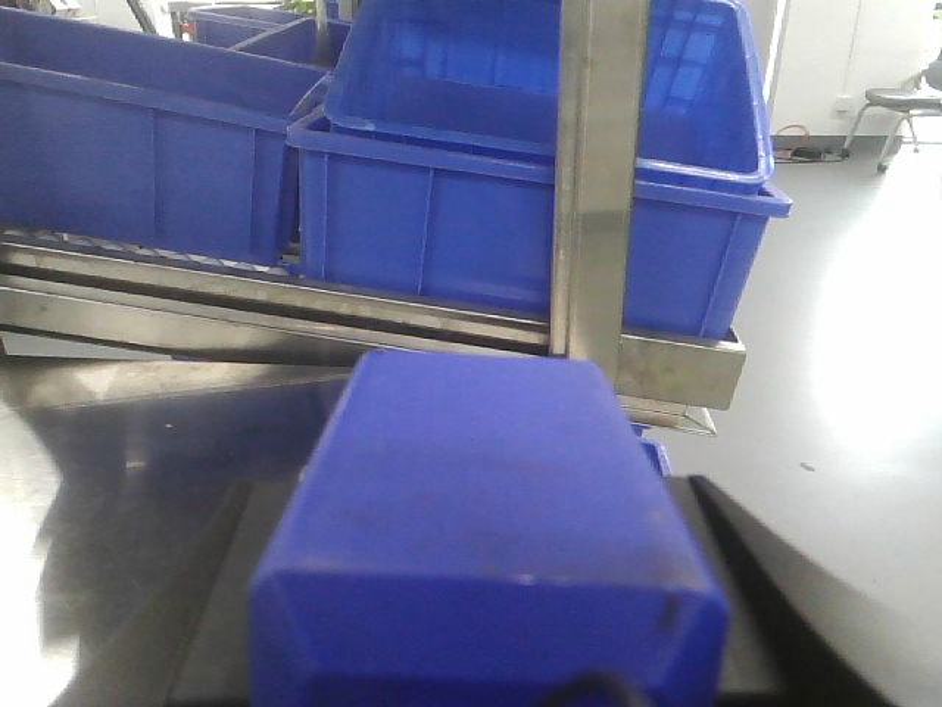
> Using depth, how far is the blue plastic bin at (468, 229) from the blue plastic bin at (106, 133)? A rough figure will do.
374 millimeters
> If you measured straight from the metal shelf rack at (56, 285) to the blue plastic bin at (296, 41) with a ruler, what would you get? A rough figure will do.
Estimated: 552 millimeters.
